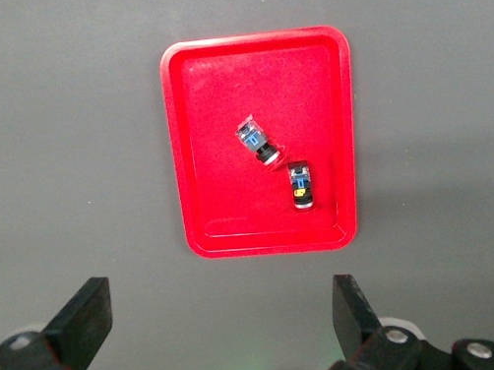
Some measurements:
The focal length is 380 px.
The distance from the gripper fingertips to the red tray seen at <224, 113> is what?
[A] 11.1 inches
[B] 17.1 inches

[B] 17.1 inches

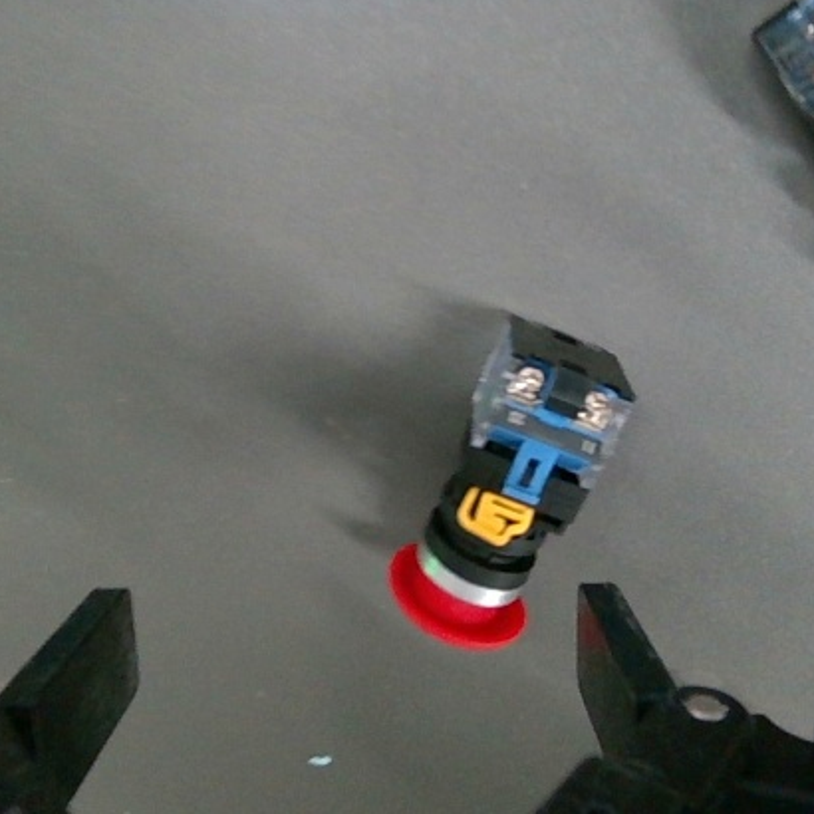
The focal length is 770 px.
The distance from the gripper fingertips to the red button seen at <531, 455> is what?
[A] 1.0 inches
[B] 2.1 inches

[B] 2.1 inches

